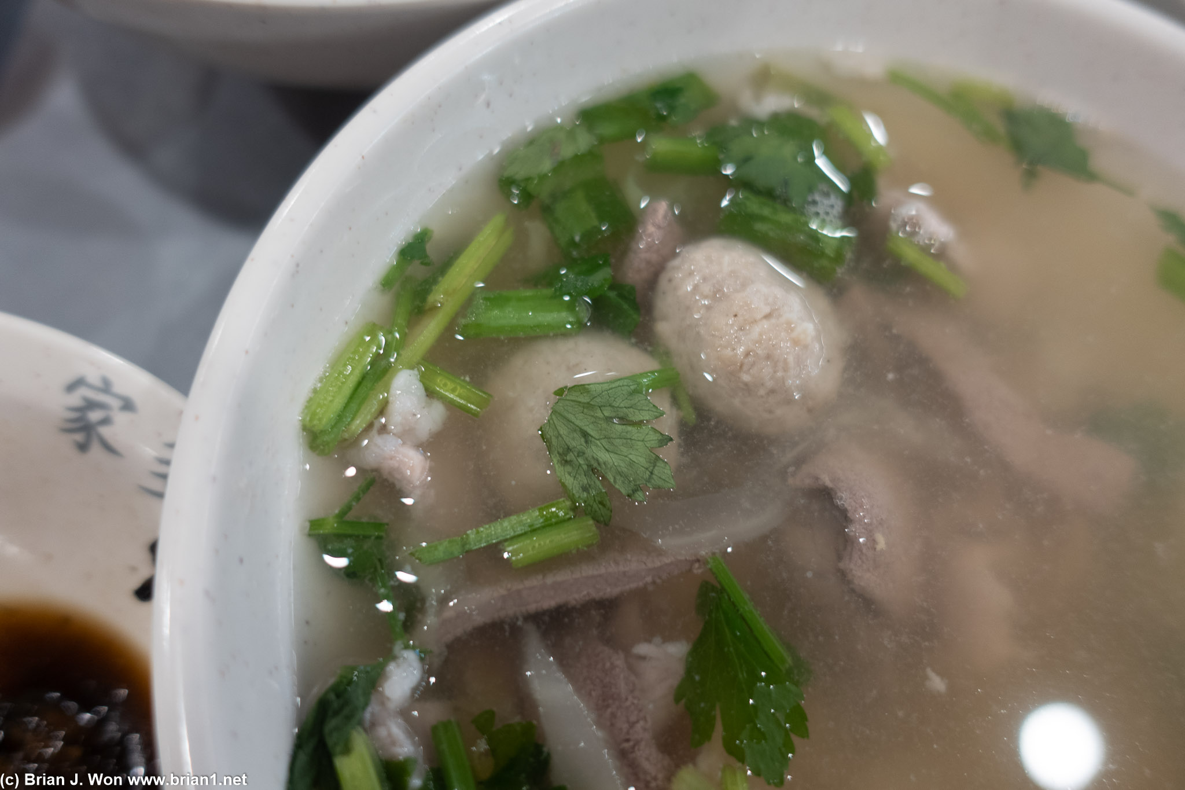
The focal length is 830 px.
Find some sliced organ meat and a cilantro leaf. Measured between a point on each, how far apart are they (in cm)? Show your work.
Sliced organ meat: at (1005, 410), depth ≈ 14.5 cm
Cilantro leaf: at (606, 443), depth ≈ 12.2 cm
Difference in the image plane ≈ 7.1 cm
Depth difference = 14.5 - 12.2 = 2.3 cm
Total distance = √(difference in the image plane² + depth difference²) = √(7.1² + 2.3²) = 7.5 cm
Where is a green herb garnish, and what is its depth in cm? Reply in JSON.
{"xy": [496, 532], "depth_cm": 12.7}
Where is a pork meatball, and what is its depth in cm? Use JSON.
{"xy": [536, 401], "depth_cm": 13.3}
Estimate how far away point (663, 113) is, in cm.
15.8
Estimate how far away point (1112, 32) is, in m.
0.143
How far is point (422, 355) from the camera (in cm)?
13.8
